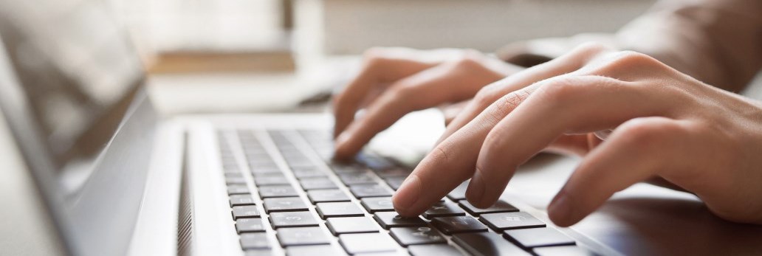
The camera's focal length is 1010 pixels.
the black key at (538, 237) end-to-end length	1.5 centimeters
